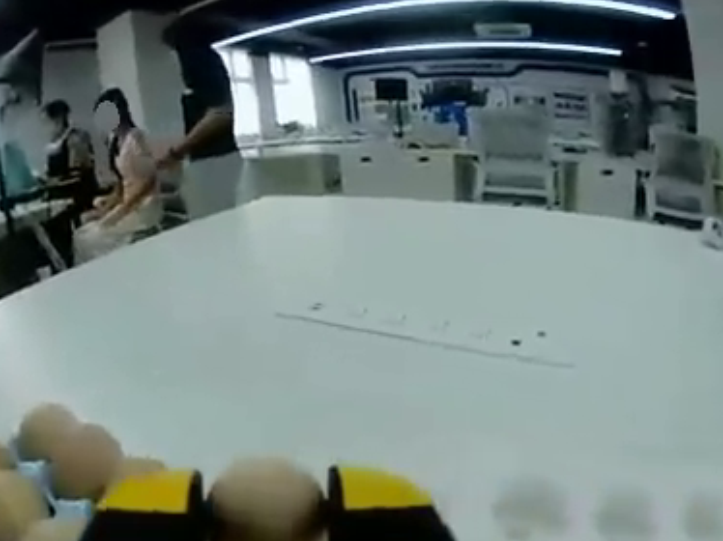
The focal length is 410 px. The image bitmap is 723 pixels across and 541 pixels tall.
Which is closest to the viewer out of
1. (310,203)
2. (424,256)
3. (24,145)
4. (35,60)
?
(424,256)

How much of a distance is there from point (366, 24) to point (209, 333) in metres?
6.542

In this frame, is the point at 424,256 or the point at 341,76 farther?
the point at 341,76

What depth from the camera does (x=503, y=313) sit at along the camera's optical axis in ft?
1.280

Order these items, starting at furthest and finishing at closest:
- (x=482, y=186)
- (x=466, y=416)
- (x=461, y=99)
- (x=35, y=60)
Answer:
(x=461, y=99), (x=482, y=186), (x=35, y=60), (x=466, y=416)

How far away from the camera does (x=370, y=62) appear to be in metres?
6.419

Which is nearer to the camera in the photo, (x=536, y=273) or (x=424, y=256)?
(x=536, y=273)

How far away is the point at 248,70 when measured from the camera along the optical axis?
550.0 cm

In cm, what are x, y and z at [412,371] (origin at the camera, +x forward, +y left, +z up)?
(30.5, -4.1, -7.7)

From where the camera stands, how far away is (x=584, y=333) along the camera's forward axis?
0.343m

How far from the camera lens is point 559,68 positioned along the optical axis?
5.535 metres

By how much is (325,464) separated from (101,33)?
495.1cm

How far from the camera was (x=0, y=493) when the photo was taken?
10.5 centimetres

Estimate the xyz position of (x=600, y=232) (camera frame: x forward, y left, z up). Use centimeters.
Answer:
(65.6, -44.8, 6.9)

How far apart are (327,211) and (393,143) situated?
1855 millimetres

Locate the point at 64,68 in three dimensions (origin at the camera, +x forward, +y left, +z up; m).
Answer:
(3.417, 3.343, 2.508)

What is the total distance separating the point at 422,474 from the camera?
0.208m

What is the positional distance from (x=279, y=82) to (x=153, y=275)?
20.146ft

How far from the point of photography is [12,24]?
7.861 ft

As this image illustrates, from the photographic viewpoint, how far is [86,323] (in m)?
0.383

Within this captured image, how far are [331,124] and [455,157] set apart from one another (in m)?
4.563

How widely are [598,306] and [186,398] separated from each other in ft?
1.361

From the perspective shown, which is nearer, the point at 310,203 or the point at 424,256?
the point at 424,256
